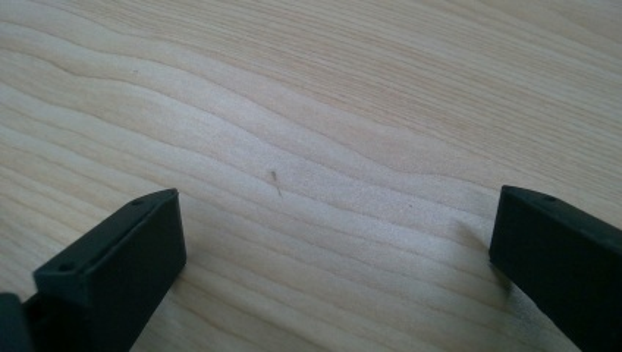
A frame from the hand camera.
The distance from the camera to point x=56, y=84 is 12.6cm.
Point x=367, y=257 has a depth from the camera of 9.6cm.
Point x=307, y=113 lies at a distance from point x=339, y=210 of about 4.0cm.
